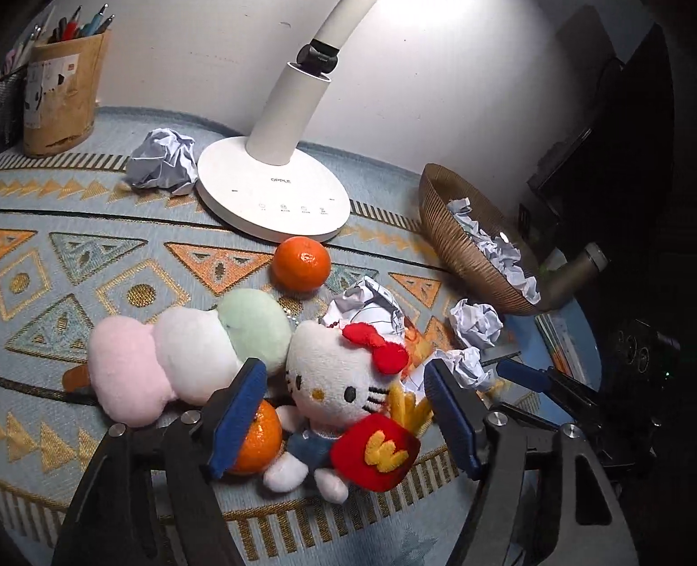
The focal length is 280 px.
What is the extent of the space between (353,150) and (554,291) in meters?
0.528

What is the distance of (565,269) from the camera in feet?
1.594

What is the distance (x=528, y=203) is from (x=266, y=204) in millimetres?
592

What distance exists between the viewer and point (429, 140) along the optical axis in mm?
361

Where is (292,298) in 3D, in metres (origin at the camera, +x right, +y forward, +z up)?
(-0.039, 0.191, -0.011)

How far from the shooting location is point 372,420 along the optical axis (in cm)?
10.5

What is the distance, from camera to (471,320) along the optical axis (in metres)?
0.242

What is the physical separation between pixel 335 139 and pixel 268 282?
24.1 cm

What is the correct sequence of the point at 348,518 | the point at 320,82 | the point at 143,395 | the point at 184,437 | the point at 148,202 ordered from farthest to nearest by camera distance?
the point at 320,82, the point at 148,202, the point at 348,518, the point at 143,395, the point at 184,437

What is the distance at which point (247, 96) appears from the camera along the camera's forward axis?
0.810 ft

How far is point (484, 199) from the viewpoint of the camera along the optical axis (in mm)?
444

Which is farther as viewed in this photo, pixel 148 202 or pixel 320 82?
pixel 320 82

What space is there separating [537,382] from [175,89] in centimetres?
47.6

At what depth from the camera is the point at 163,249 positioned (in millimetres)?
155

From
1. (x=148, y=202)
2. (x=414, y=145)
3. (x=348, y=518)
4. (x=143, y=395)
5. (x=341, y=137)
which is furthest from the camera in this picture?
(x=414, y=145)

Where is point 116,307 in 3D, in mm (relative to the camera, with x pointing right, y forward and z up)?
(-133, 116, -13)

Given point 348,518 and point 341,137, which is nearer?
point 348,518

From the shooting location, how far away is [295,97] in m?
0.200

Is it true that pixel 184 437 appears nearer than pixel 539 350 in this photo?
Yes

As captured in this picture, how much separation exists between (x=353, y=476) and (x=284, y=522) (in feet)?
0.172

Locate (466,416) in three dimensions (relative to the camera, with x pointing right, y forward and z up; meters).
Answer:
(0.037, 0.074, -0.042)

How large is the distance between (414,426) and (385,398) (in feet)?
0.061

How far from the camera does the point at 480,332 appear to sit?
0.240 metres
